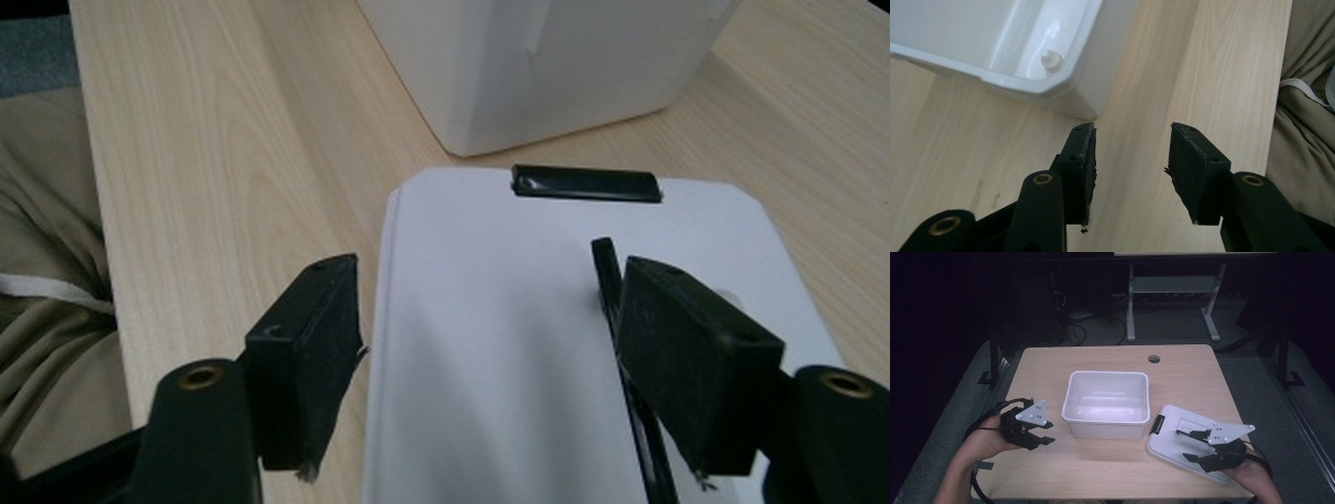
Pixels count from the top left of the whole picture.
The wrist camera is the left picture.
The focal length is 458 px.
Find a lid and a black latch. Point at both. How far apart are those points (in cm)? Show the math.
Lid: pixel (494, 316), depth: about 17.0 cm
Black latch: pixel (584, 183), depth: about 20.3 cm
Gap in the image plane: about 7.0 cm
Depth gap = 20.3 - 17.0 = 3.3 cm
Distance = sqrt(gap in the image plane^2 + depth gap^2) = sqrt(7.0^2 + 3.3^2) = 7.7 cm
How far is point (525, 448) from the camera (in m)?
0.147
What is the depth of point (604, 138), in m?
0.270
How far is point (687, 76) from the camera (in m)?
0.259
